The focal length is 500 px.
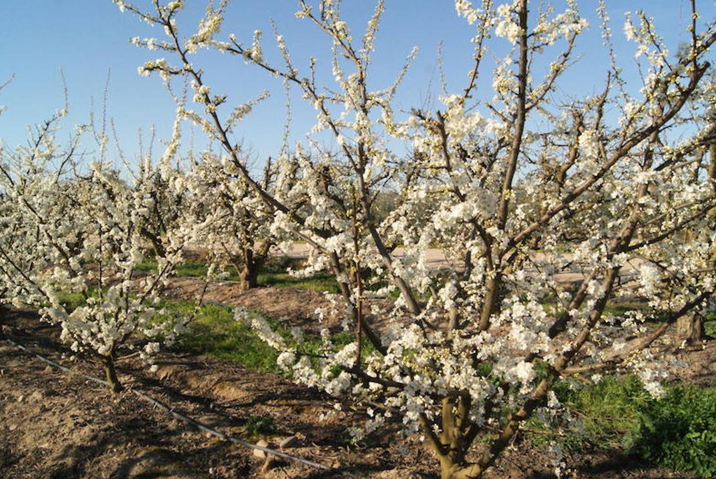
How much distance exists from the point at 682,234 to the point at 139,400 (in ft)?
27.2

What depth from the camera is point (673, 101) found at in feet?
10.9

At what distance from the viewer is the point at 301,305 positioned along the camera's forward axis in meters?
11.7

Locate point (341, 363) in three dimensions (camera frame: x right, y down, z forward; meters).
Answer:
(-0.11, 0.88, 3.52)

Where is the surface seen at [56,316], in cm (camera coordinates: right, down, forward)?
(-350, 89, 574)

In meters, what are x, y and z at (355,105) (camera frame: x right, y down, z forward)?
(-0.02, -0.98, 3.64)

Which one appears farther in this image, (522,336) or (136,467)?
(136,467)

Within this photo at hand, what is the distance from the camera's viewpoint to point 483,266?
387 centimetres

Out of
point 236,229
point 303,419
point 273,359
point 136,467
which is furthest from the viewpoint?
point 236,229

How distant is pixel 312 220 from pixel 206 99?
1.22m

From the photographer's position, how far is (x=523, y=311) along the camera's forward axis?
3.51 meters

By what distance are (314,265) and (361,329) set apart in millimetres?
1091

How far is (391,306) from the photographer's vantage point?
440 inches

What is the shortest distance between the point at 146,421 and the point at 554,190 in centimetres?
575

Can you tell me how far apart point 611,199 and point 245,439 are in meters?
4.88

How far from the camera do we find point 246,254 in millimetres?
12857

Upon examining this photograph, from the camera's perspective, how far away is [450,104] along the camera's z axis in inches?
132

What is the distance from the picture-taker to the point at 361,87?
369cm

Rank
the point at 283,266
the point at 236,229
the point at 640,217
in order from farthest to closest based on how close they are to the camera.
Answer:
the point at 283,266
the point at 236,229
the point at 640,217

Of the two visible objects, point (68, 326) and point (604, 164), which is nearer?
point (604, 164)

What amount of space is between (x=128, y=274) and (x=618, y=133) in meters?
5.64

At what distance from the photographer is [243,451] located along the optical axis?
5876 millimetres

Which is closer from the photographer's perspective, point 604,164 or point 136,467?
point 604,164
